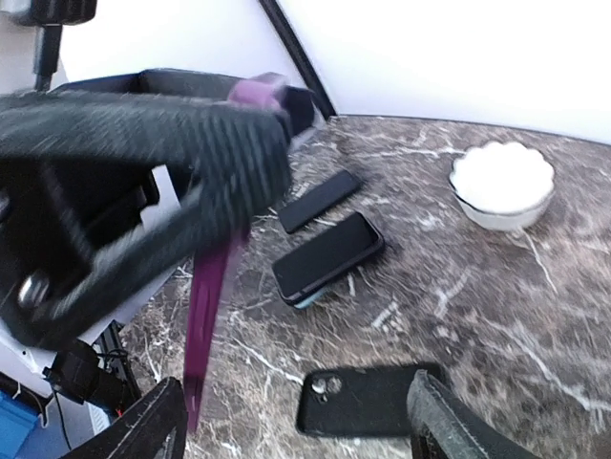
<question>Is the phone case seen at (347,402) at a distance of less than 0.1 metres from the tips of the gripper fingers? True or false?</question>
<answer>False.</answer>
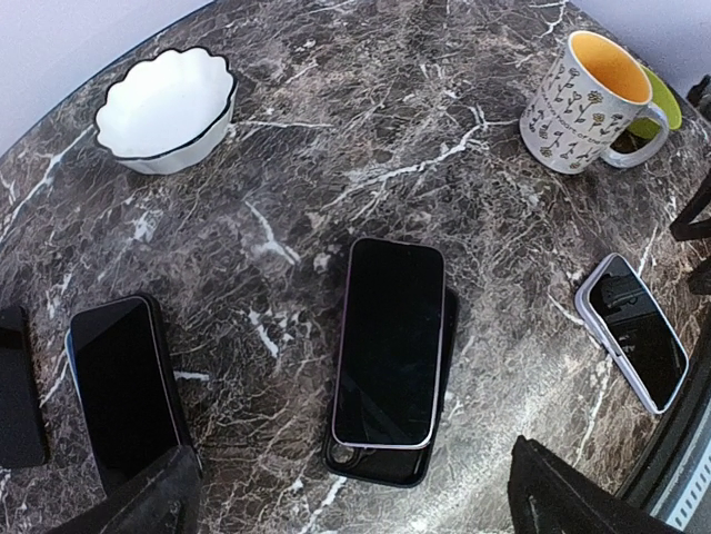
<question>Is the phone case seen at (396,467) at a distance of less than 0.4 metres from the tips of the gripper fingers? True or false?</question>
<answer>True.</answer>
